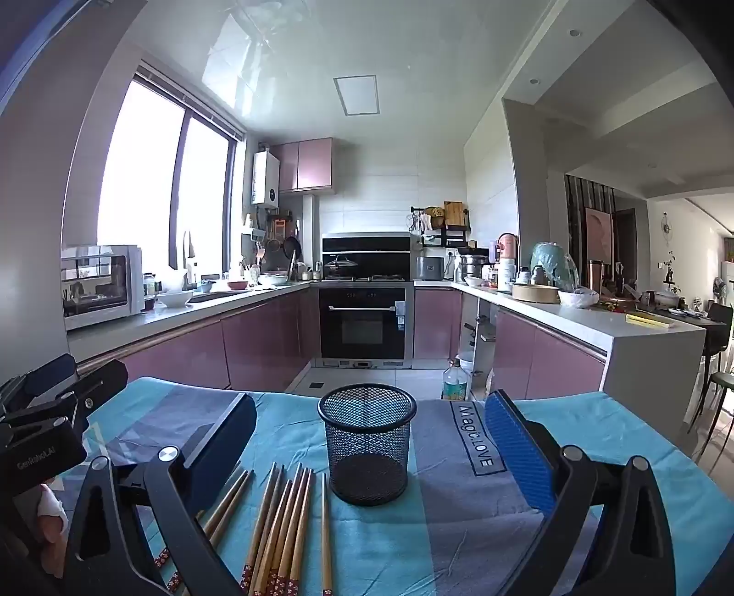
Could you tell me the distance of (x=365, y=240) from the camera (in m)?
2.830

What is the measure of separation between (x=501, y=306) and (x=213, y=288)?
181.5 centimetres

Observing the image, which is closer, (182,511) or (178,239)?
(182,511)

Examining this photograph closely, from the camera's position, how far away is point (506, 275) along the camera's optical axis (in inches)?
66.48

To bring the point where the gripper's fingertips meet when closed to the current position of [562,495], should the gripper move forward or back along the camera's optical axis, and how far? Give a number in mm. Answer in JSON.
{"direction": "back", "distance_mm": 82}

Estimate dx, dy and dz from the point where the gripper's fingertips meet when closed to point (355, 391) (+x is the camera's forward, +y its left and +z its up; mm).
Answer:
(158, 16, -41)

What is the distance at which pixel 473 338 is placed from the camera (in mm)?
1978

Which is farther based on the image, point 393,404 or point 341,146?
point 341,146

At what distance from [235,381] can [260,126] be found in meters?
2.298

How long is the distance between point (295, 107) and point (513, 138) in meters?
1.729

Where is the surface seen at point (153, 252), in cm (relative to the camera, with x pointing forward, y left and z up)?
(134.2, 134.5, 40.7)

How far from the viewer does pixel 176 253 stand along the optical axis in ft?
5.104

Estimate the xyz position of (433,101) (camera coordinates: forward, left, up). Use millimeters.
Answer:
(1751, -524, 1758)

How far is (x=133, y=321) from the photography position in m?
0.682

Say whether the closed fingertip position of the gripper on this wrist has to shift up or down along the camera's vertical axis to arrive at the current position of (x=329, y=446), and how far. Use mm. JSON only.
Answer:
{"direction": "down", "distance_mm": 82}

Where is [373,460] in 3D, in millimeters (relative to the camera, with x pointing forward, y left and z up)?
(222, -3, -124)

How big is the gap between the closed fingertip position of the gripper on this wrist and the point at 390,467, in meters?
0.144

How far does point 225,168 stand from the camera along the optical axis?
2.088 metres

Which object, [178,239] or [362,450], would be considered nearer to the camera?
[362,450]

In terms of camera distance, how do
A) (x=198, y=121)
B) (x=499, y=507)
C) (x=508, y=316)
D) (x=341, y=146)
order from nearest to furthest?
(x=499, y=507) → (x=508, y=316) → (x=198, y=121) → (x=341, y=146)

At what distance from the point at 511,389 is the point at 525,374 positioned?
171 mm

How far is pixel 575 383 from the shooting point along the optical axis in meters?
0.632

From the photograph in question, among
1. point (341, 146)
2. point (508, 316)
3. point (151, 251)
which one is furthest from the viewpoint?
point (341, 146)

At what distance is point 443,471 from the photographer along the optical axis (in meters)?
0.276

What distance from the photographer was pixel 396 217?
288.3 centimetres

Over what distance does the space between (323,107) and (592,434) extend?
8.513 ft

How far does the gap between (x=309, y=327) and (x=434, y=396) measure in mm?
1269
